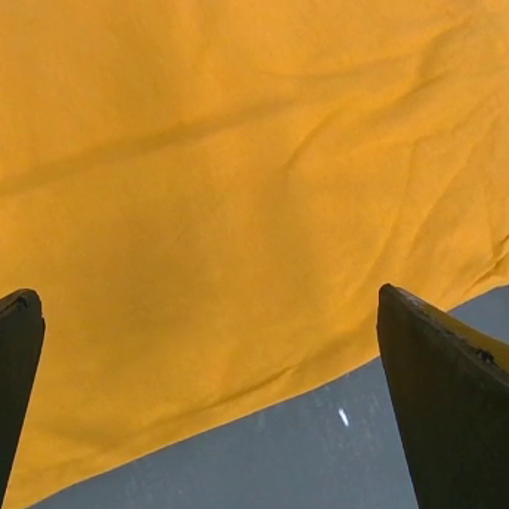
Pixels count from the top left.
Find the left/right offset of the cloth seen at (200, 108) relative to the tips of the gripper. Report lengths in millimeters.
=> left by 3
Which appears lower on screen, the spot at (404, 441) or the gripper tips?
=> the spot at (404, 441)
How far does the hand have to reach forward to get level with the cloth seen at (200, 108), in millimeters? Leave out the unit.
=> 101
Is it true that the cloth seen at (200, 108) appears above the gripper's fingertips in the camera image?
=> yes
